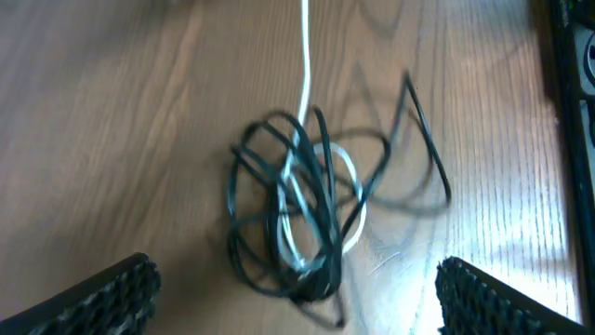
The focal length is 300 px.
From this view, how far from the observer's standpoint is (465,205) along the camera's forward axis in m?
0.278

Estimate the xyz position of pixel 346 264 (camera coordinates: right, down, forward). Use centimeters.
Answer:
(4.2, 8.7, 27.1)

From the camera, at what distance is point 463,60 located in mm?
319

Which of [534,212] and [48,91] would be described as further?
[48,91]

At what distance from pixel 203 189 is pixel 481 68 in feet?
1.028

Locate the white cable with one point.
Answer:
[304, 56]

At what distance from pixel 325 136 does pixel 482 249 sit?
0.176 metres

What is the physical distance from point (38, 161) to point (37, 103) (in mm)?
70

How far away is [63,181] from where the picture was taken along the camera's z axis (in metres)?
0.309

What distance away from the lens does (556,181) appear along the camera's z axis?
278 millimetres

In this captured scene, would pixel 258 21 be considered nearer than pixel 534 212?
No

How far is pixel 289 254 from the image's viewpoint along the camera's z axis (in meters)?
0.276

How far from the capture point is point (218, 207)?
292 mm

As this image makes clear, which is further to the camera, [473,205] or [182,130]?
[182,130]

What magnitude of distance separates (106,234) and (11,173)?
0.433ft

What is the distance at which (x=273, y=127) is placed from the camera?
1.019 feet

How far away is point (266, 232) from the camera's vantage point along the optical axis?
0.282 metres

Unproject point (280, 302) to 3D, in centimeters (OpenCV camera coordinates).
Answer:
(-1.7, 11.9, 26.6)
